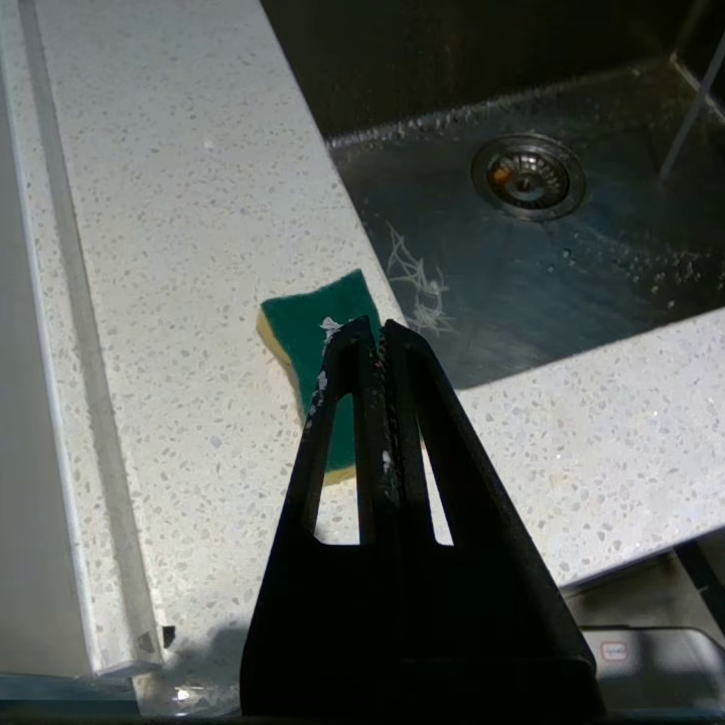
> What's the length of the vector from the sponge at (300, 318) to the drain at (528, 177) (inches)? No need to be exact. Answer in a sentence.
The estimated distance from the drain at (528, 177) to the sponge at (300, 318) is 17 in.
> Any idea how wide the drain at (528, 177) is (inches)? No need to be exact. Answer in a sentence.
The drain at (528, 177) has a width of 4 in.
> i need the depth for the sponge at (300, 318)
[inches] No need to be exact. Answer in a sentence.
The camera sees the sponge at (300, 318) at a depth of 13 in.
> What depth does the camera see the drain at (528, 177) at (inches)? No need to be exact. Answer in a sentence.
The drain at (528, 177) has a depth from the camera of 26 in.
